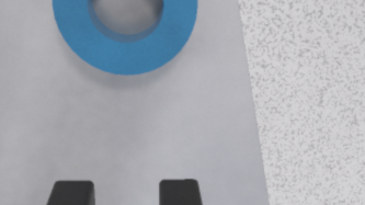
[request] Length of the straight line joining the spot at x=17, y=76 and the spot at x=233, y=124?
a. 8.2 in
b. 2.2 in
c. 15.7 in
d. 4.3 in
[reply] d.
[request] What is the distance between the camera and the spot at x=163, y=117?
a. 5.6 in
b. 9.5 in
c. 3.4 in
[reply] b.
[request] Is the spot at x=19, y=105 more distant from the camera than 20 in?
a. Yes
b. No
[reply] b.
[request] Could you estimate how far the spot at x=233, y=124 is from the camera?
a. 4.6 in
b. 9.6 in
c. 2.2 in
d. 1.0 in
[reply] b.
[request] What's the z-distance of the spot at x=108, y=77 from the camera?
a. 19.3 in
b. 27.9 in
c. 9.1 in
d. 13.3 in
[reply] c.
